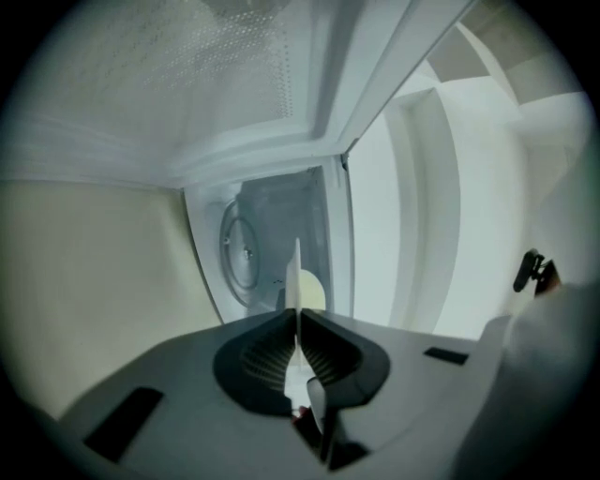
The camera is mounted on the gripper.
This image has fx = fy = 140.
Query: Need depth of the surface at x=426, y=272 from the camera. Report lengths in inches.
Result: 19.5
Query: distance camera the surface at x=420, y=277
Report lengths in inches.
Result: 20.6
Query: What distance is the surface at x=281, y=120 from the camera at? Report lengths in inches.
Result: 3.7
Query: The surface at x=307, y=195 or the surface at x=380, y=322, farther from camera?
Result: surface at x=380, y=322
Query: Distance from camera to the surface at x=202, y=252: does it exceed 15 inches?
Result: No.
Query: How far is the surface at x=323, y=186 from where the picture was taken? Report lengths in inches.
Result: 6.9
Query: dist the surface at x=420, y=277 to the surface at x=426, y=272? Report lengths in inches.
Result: 1.5
